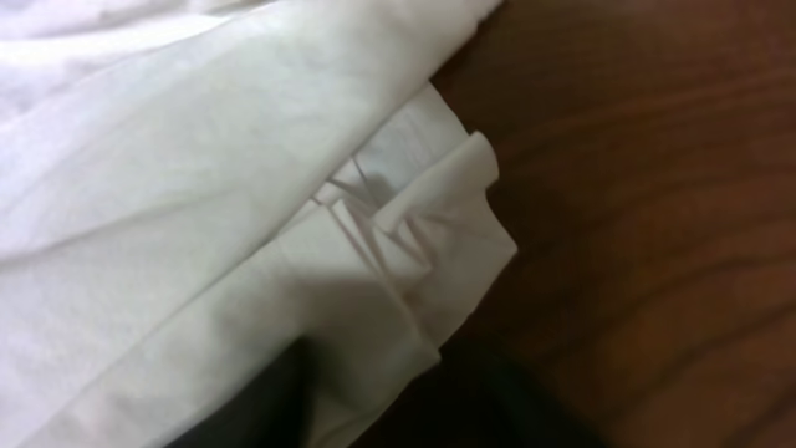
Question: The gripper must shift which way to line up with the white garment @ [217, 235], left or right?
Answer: Left.

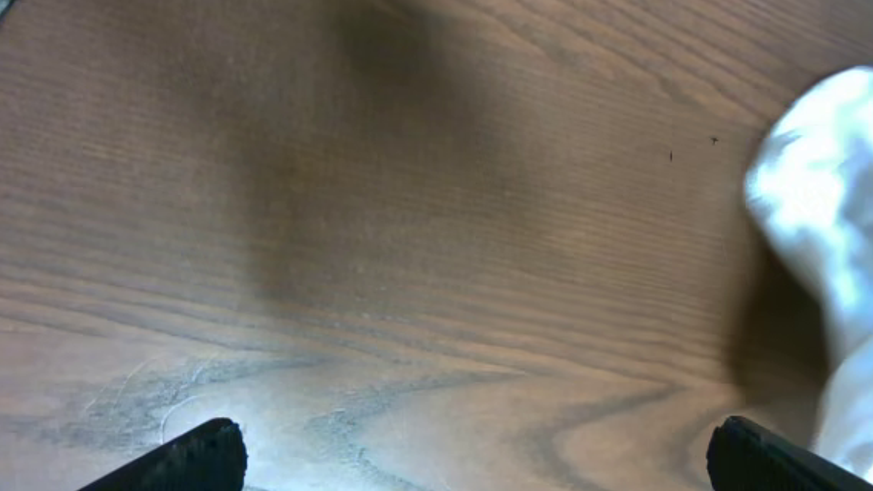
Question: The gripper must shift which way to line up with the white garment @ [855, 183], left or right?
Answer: Right.

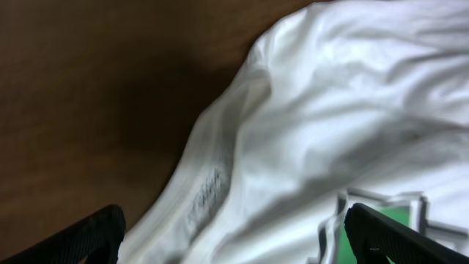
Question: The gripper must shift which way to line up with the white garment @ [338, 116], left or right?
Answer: Right.

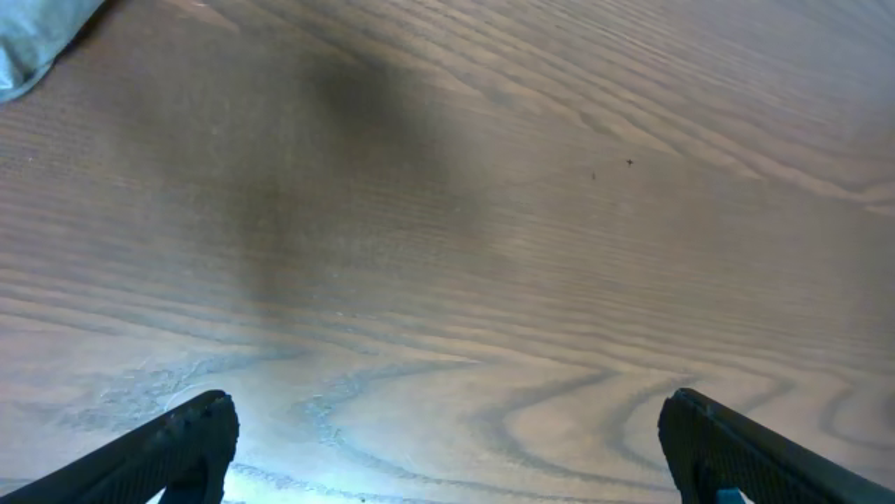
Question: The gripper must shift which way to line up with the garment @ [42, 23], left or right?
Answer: Left.

